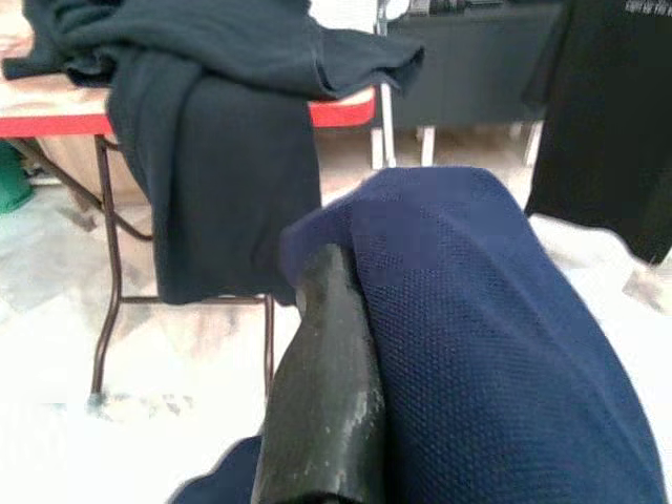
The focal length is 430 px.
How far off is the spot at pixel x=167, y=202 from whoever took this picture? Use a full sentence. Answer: The spot at pixel x=167, y=202 has a depth from the camera of 34.7cm.
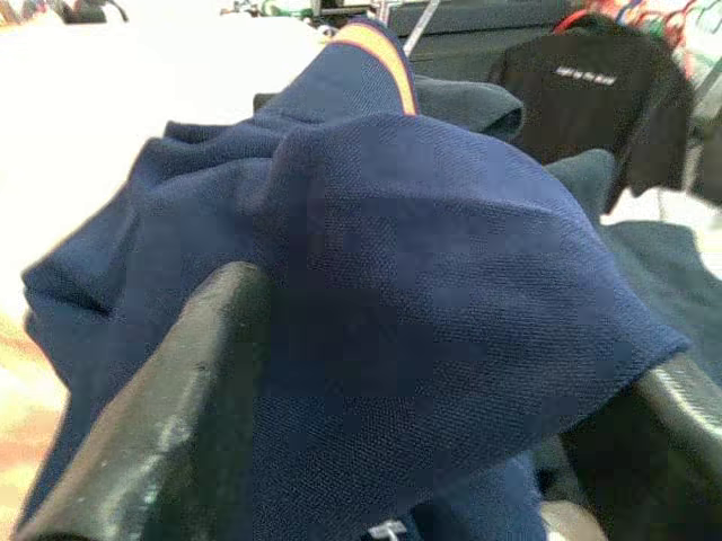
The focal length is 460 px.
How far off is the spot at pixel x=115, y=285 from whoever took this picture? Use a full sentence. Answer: The spot at pixel x=115, y=285 has a depth from the camera of 12.4cm.
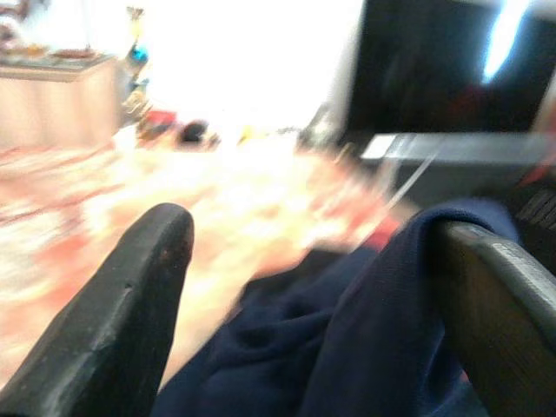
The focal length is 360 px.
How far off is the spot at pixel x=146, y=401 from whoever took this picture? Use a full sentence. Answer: The spot at pixel x=146, y=401 has a depth from the camera of 6.8cm.
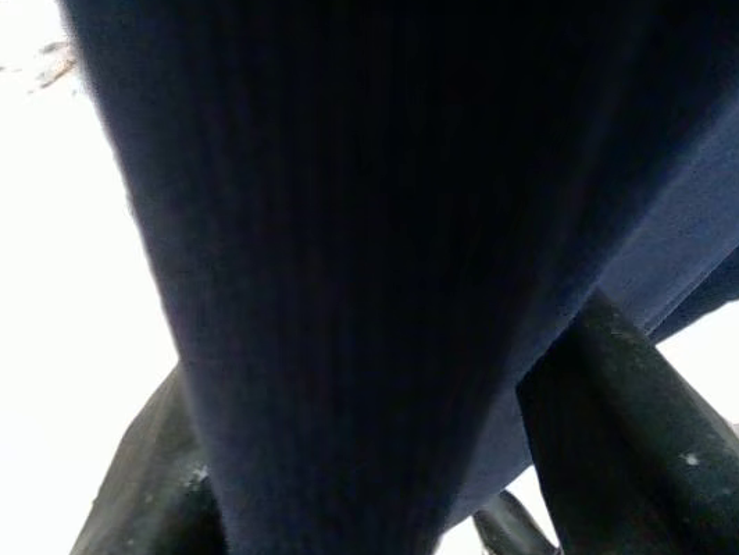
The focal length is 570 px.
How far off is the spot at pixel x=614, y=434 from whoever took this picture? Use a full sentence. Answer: The spot at pixel x=614, y=434 has a depth from the camera of 6.2cm.
